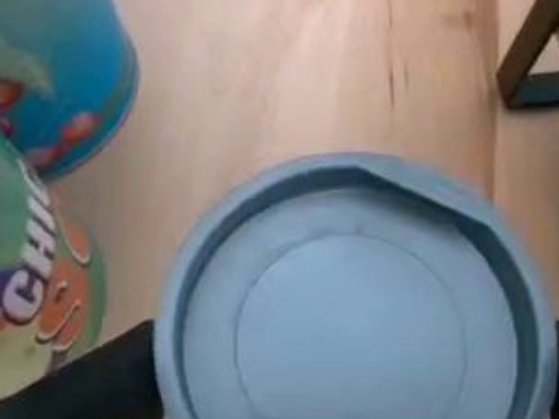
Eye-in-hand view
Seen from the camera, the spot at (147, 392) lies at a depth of 9 centimeters.
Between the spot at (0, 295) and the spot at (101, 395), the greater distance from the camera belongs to the spot at (0, 295).
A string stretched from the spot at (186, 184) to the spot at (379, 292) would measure 9 centimeters.
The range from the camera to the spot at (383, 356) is 9 centimeters.
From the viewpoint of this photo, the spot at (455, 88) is 18 centimeters away.
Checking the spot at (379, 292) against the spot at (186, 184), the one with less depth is the spot at (379, 292).
